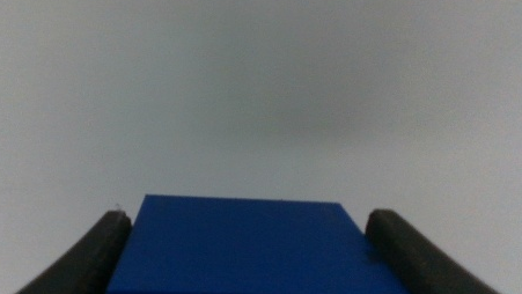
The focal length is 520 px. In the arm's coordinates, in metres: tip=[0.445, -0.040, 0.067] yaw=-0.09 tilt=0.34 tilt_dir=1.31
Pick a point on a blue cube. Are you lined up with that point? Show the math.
Blue cube: at (251, 261)
Where the gripper would land: (241, 260)
Offset right in the picture ≈ 0.001 m
Offset up in the picture ≈ 0.005 m
Picture right, in the arm's axes = (cos(yaw), sin(yaw)) = (cos(-0.09), sin(-0.09)) = (0.996, -0.090)
Picture up, in the arm's axes = (-sin(yaw), cos(yaw)) = (0.090, 0.996)
Move = offset right × picture right + offset up × picture up = 0.001 × (0.996, -0.090) + 0.005 × (0.090, 0.996) = (0.001, 0.005) m
New position = tip + move = (0.445, -0.040) + (0.001, 0.005) = (0.446, -0.035) m
Length of the move = √(0.001² + 0.005²) = 0.005 m
Lined up (within 0.02 m)? 0.005 < 0.02, so yes
